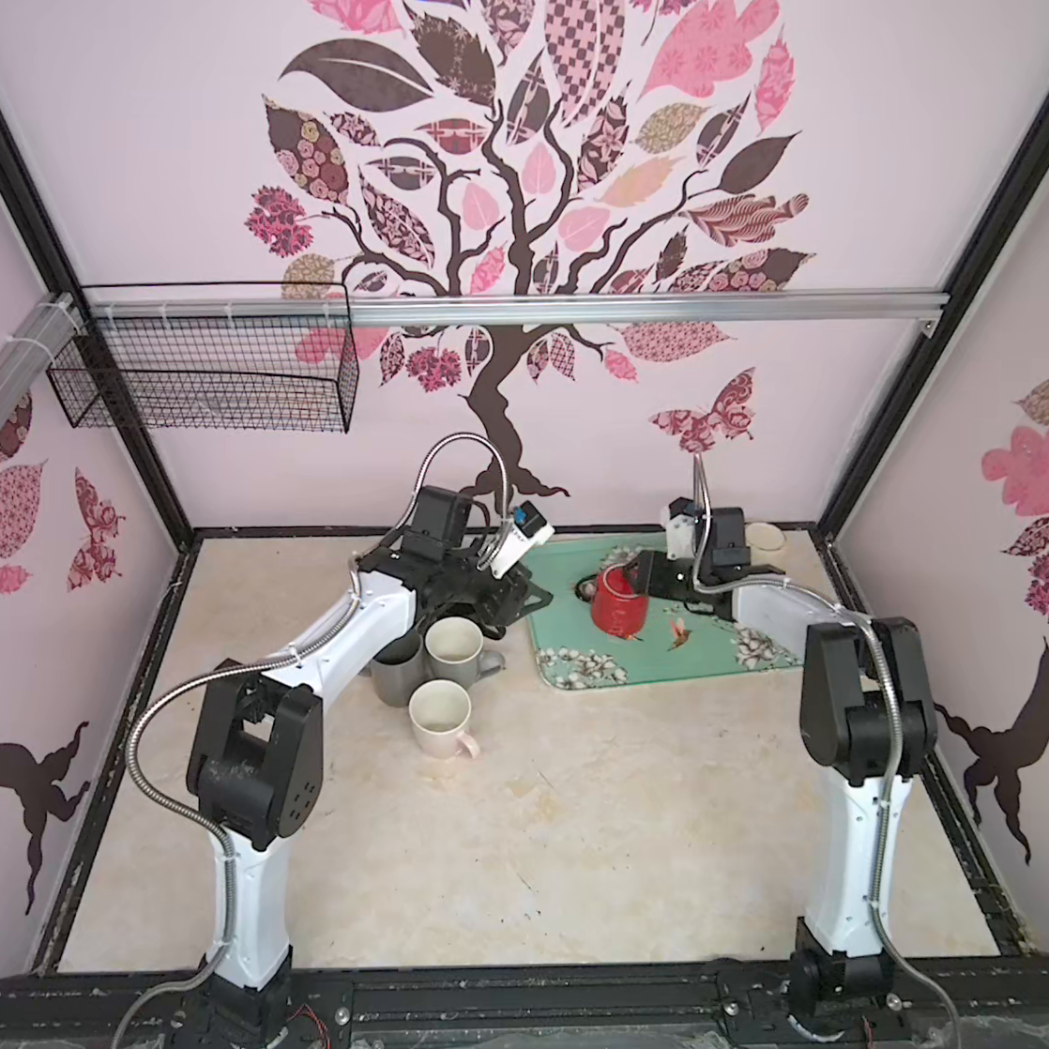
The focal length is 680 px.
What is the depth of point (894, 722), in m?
0.53
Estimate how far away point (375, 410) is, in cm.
108.4
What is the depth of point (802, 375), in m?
1.07
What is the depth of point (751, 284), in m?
0.95
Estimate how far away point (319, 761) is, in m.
0.56
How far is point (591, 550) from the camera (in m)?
1.21
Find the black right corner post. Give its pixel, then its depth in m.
(1047, 140), 0.779 m
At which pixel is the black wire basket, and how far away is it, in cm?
(297, 371), 81.3 cm
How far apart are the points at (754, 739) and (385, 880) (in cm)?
54.7
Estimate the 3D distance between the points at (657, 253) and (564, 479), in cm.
40.6
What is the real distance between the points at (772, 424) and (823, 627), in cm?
64.9
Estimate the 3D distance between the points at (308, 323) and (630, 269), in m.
0.45
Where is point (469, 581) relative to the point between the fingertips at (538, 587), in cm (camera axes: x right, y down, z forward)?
-8.9, -0.7, -11.1
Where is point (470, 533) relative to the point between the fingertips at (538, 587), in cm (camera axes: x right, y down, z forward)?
-8.8, -6.1, -13.1
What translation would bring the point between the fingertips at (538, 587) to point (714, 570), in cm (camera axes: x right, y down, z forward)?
21.4, -2.2, -5.9
